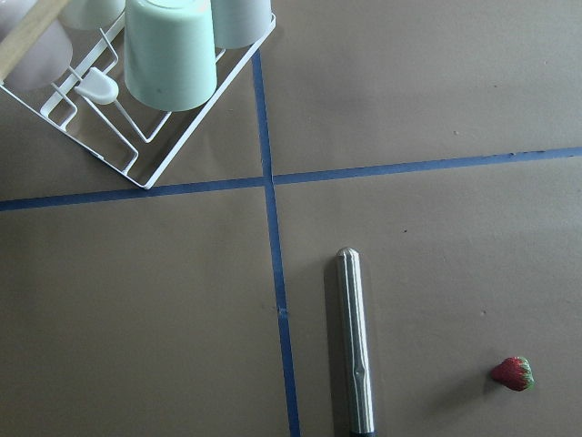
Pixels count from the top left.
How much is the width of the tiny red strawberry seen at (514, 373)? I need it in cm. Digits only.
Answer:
3.7
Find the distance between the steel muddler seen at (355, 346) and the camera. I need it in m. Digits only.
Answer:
0.406
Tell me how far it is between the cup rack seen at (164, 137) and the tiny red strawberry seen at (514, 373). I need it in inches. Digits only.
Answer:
16.3
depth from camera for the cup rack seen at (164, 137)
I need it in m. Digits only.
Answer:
0.432
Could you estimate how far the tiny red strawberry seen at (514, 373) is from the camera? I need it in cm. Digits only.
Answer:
40.2
